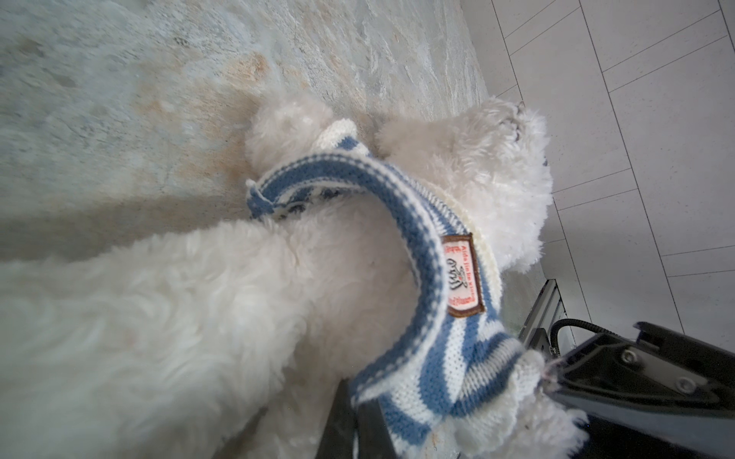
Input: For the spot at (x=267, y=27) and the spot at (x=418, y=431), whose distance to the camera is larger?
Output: spot at (x=267, y=27)
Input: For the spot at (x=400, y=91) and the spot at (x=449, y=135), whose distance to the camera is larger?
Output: spot at (x=400, y=91)
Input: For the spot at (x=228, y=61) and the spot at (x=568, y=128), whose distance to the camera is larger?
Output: spot at (x=568, y=128)
